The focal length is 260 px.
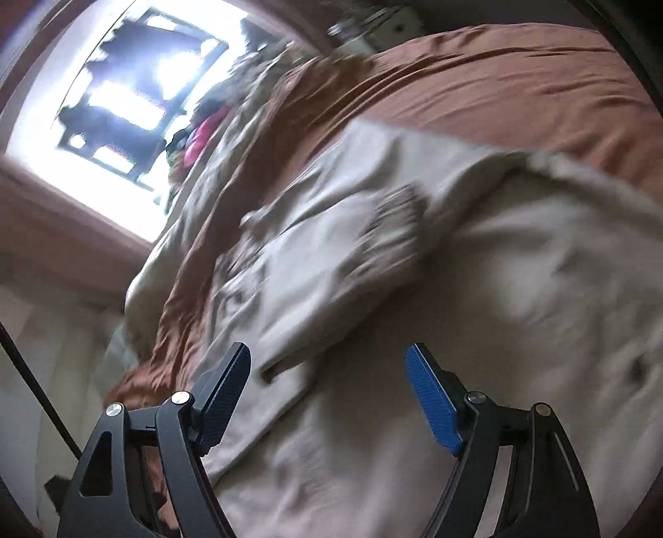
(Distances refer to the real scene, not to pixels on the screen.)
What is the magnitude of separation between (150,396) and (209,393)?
765 mm

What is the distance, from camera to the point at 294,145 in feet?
1.555

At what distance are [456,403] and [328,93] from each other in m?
0.550

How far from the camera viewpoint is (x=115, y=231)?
3.833 ft

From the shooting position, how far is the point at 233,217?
1.785ft

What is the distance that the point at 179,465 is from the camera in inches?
1.70

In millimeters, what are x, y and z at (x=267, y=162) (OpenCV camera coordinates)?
(-130, -238, 498)

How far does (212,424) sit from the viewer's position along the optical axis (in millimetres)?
68

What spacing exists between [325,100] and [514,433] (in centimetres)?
55.9

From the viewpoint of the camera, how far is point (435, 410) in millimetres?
78

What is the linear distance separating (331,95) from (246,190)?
270mm

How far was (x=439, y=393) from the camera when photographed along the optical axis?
77 mm

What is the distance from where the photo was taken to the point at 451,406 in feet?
0.227

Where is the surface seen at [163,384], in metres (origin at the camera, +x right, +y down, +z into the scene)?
(-0.437, 0.281, 0.541)

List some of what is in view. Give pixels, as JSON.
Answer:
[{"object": "window", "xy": [124, 94]}]
